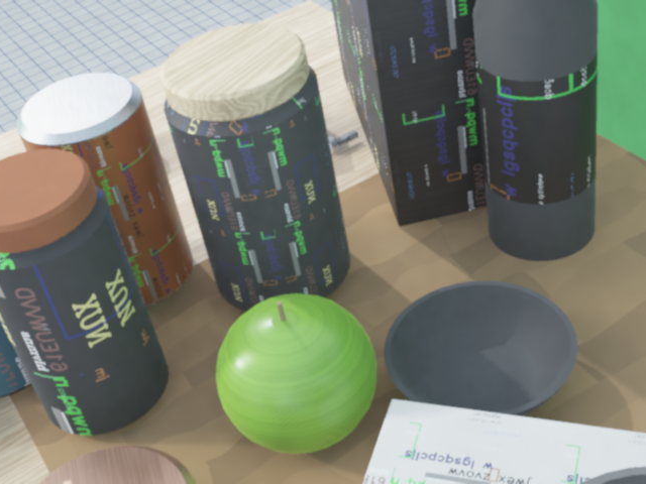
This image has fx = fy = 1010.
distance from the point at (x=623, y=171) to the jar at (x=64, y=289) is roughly 341 millimeters
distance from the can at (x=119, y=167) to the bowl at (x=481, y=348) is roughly 206 millimeters
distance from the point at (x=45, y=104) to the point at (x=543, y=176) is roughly 261 millimeters
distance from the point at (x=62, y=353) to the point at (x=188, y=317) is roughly 111 millimeters
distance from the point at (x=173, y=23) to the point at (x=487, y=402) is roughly 2499 millimeters
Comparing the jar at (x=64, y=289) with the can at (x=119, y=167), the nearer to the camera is the jar.
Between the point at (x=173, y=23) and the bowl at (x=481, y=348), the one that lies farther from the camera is the point at (x=173, y=23).
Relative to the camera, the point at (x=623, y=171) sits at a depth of 606 millimeters.
